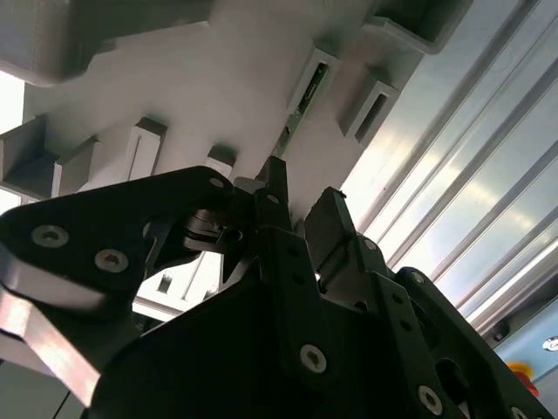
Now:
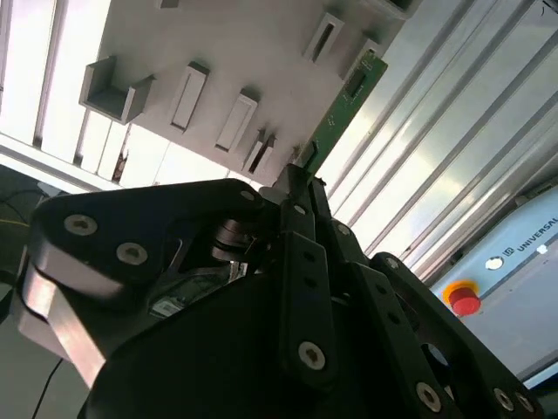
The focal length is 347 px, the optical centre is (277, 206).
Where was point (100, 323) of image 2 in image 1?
on the gripper
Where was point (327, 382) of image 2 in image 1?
on the gripper
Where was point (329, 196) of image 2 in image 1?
hidden
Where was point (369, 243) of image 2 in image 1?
hidden
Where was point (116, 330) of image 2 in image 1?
on the gripper
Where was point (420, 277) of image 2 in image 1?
hidden
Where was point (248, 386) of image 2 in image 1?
on the gripper
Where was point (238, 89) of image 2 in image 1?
[208, 147]
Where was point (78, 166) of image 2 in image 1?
hidden
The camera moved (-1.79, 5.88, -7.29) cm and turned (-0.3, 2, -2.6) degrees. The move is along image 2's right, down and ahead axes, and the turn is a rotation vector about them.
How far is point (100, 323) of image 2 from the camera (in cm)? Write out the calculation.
Match in image 1: it moves with the camera, so can't triangulate
Depth: about 6.9 cm
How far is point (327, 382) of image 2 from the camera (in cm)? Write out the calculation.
Match in image 1: it moves with the camera, so can't triangulate
Depth: about 6.2 cm
